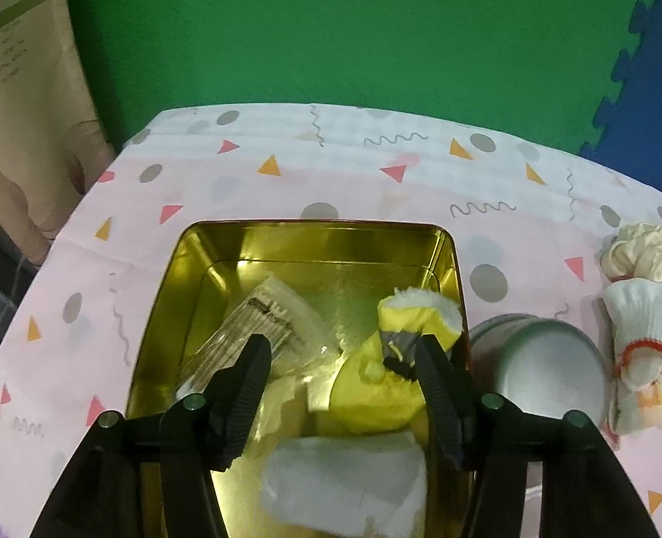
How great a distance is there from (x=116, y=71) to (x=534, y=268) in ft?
2.124

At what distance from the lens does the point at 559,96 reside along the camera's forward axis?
0.247 meters

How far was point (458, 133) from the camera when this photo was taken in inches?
11.98

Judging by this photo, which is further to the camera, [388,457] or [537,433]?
[388,457]

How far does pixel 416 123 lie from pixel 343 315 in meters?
0.243

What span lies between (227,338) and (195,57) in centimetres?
38.6

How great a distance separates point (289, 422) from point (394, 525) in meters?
0.086

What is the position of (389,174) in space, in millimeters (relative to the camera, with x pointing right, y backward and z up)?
(53, -274, 88)

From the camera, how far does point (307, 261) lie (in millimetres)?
223

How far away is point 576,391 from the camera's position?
123 mm

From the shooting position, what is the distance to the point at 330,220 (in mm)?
189

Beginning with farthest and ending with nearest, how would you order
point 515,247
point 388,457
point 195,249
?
point 515,247 → point 195,249 → point 388,457

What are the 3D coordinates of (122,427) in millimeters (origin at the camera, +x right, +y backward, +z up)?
(-58, -63, -44)

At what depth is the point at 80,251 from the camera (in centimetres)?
25.3

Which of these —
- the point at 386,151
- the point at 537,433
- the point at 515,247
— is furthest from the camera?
the point at 386,151

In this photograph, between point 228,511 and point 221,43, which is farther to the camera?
point 221,43

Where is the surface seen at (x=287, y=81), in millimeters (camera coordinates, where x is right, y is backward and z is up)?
(-57, -338, 236)

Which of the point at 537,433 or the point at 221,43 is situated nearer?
the point at 537,433

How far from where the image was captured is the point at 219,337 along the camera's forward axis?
0.182 meters

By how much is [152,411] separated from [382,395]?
0.134 m

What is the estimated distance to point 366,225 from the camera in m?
0.186

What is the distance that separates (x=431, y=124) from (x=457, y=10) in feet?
0.463

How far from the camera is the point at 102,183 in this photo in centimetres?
31.3
